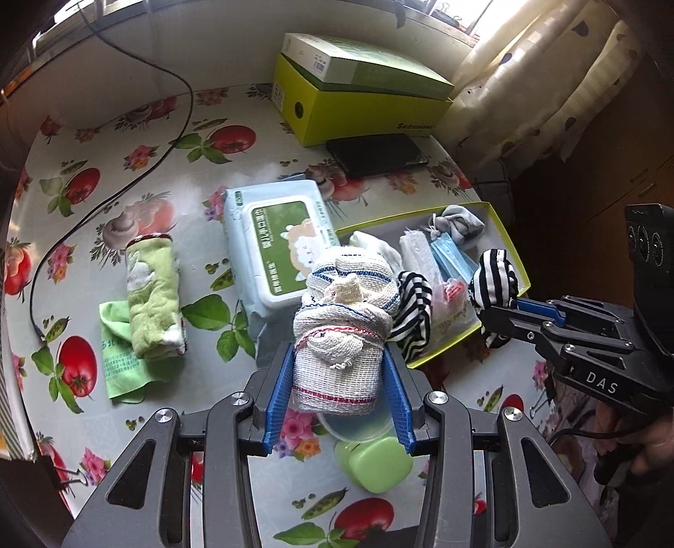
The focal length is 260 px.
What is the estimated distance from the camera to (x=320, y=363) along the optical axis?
0.102m

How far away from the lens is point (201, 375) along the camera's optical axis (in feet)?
0.680

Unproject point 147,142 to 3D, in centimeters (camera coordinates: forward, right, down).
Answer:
(26.9, -28.2, -21.1)

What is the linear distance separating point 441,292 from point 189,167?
1.100 ft

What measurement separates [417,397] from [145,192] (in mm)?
351

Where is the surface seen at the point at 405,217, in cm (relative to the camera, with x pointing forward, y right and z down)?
(29.2, 8.3, -7.8)

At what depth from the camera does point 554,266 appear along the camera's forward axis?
75.2cm

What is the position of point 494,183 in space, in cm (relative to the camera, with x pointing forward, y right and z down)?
(66.1, 50.2, -31.3)

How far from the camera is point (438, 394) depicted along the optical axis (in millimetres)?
78

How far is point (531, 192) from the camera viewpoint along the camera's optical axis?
739 mm

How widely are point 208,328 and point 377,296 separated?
0.597 feet

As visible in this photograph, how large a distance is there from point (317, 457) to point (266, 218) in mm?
225

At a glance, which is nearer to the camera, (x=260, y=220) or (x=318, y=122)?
(x=260, y=220)

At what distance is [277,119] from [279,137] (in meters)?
0.048

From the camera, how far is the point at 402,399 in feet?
0.261

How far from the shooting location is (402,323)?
23.5cm

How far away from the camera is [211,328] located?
22.5 centimetres

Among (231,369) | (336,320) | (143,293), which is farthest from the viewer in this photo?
(231,369)

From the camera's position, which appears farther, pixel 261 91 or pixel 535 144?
pixel 535 144

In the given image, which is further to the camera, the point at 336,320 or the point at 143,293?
the point at 143,293

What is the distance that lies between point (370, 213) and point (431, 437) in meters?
0.288

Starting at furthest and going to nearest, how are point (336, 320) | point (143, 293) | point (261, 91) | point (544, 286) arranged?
1. point (544, 286)
2. point (261, 91)
3. point (143, 293)
4. point (336, 320)

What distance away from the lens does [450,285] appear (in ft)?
0.791
